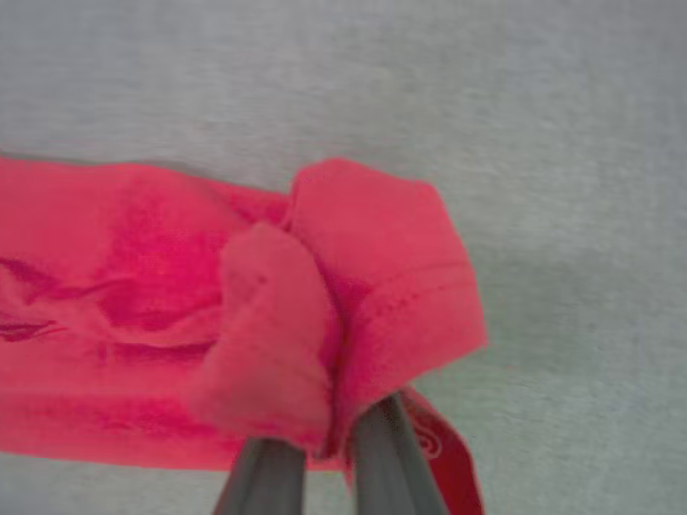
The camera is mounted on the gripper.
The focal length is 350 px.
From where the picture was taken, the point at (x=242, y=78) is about 152 millimeters away.
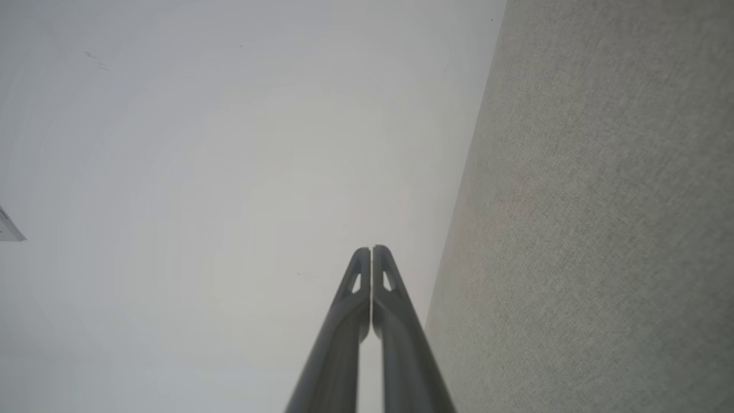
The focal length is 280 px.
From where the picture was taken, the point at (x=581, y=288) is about 167 millimeters away.
